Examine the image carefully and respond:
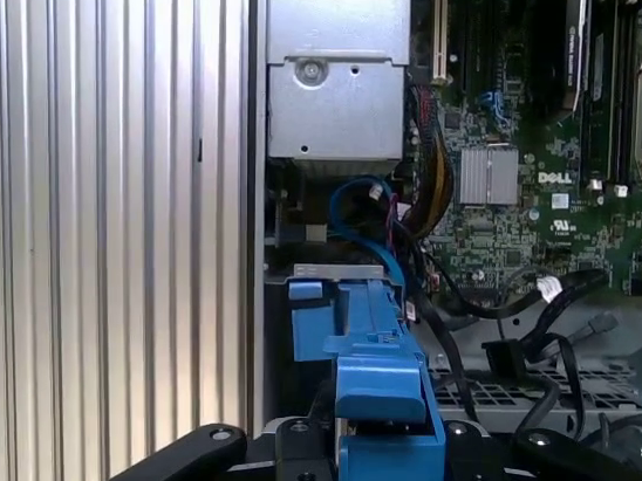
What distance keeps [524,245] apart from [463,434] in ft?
0.917

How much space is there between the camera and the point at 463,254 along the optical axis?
1.175 ft

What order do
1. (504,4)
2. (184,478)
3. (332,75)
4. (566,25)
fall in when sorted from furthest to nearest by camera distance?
(504,4) > (566,25) > (332,75) > (184,478)

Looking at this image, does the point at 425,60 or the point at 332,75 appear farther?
the point at 425,60

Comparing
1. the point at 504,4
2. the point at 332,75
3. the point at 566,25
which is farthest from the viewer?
the point at 504,4

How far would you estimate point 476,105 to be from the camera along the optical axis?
353 millimetres

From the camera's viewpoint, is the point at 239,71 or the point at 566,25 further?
the point at 239,71

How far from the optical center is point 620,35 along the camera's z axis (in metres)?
0.336

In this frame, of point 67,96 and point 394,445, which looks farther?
point 67,96

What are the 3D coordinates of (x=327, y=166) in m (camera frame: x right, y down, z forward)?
(0.003, -0.037, 0.235)

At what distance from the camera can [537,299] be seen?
346 mm

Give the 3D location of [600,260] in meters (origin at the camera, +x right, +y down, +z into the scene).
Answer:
(0.220, 0.016, 0.357)

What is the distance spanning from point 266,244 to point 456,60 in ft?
0.727

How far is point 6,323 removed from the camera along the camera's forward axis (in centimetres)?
39.6

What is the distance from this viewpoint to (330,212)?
11.48 inches

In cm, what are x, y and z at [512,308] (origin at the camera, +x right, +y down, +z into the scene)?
(14.8, 5.2, 35.1)

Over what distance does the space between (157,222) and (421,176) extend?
0.225 metres

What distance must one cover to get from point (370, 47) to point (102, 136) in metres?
0.269

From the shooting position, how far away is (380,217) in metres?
0.287

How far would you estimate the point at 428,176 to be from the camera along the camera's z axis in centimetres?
28.2

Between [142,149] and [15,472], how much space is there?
11.87 inches

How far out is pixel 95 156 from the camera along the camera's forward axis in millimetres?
388

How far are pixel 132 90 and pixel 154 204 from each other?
9.5 centimetres
